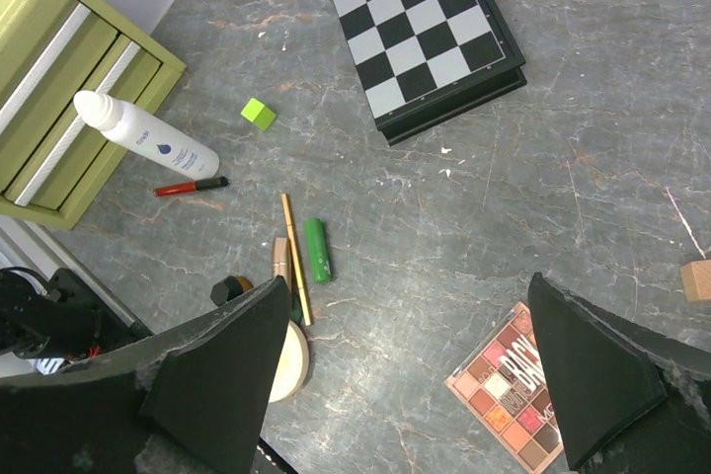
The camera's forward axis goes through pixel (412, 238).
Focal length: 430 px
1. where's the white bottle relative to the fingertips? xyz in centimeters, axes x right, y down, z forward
(-27.7, -12.8, 26.2)
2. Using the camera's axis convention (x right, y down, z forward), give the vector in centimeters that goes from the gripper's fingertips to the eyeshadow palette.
(7.6, 11.0, 22.5)
